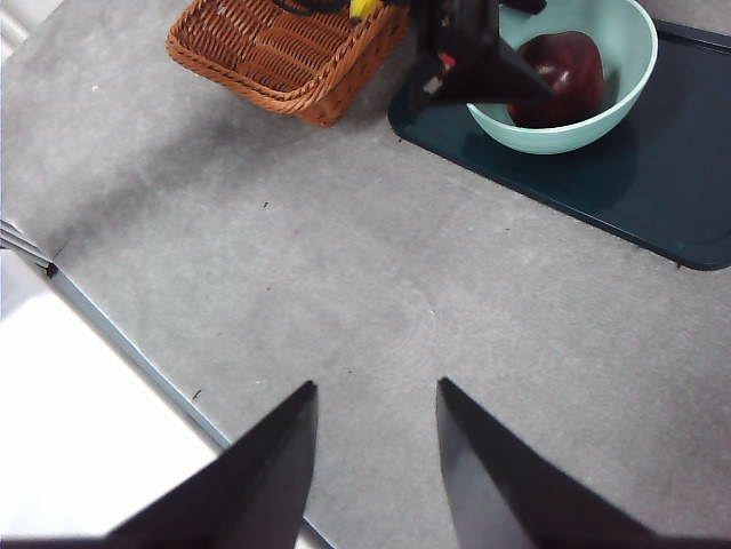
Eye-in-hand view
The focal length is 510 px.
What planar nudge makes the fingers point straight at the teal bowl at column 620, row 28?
Approximately 158 millimeters right and 99 millimeters up.
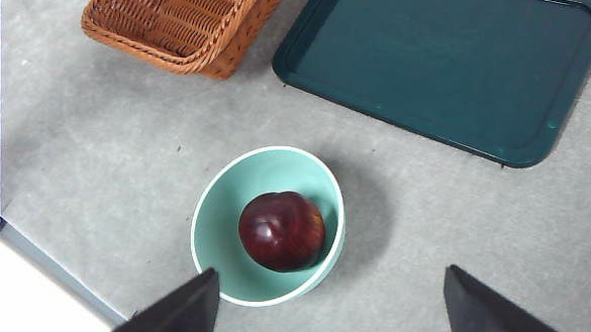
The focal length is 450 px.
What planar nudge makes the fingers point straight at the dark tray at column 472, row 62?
Approximately 120 millimeters right and 19 millimeters up.
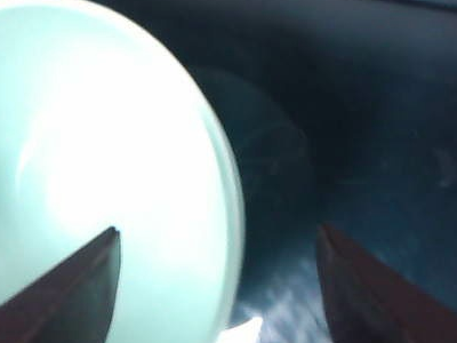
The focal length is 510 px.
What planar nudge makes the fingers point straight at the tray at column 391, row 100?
Approximately 53 millimeters right and 20 millimeters up.
